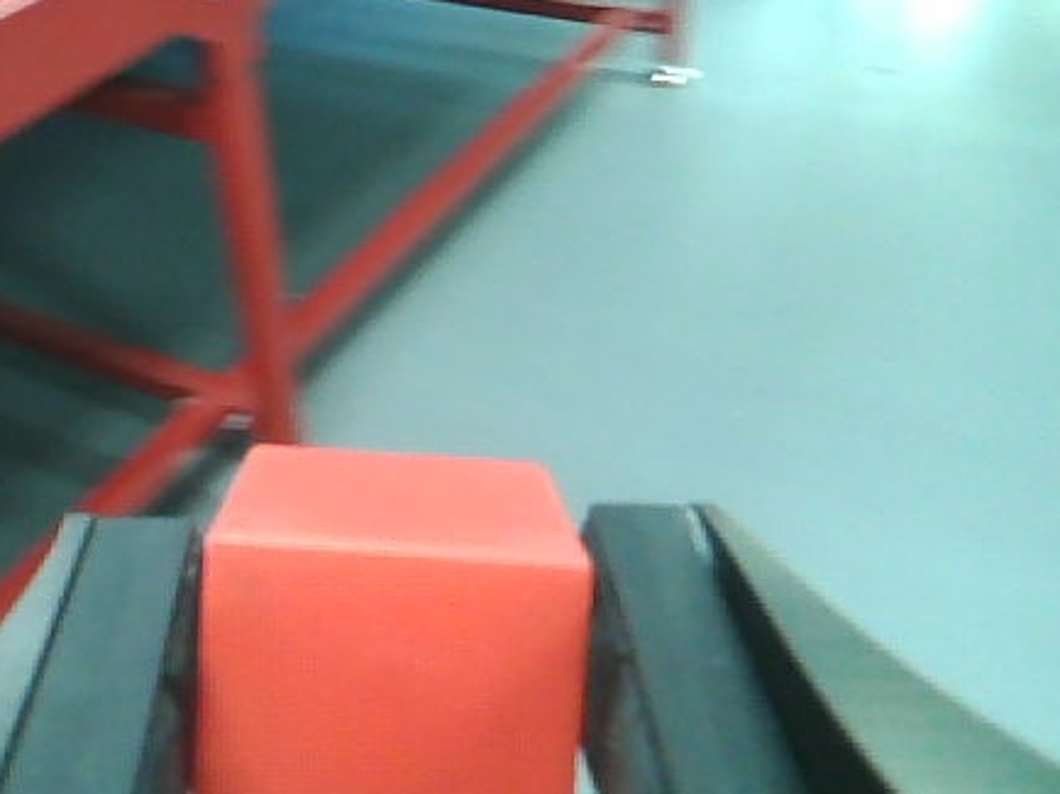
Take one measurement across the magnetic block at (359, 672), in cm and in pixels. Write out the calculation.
Real span ≈ 3.4 cm
Edge pixels: (201, 666), (581, 681)
Span in pixels = √((581 − 201)² + (681 − 666)²) = 380 px
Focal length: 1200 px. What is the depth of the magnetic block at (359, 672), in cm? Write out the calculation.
Depth = focal length × real span / span in pixels = 1200 × 3.4 / 380 = 10.7 cm
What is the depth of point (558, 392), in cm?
165.8
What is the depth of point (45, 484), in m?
1.56
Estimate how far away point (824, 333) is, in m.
1.71
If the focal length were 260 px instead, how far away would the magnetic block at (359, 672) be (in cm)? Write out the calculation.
Depth = focal length × real span / span in pixels = 260 × 3.4 / 380 = 2.3 cm
